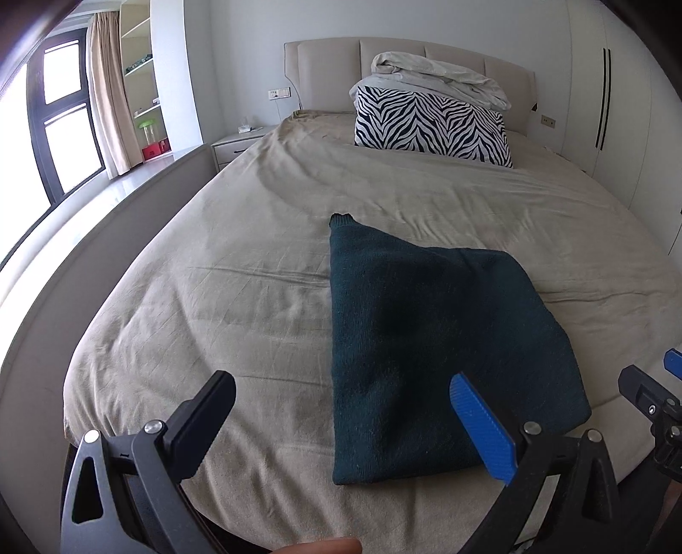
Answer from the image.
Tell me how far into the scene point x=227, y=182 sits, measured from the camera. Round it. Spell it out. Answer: Fifty-four centimetres.
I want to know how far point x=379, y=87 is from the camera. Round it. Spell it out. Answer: Seventy centimetres.
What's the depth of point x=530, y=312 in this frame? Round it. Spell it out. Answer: Twenty-two centimetres.
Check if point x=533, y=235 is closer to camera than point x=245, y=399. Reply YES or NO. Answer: NO.
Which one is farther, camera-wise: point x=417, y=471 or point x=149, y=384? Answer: Point x=149, y=384.
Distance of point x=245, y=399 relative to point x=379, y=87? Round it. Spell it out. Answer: Ninety-nine centimetres.
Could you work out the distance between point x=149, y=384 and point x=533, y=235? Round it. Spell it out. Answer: Fifty-nine centimetres.
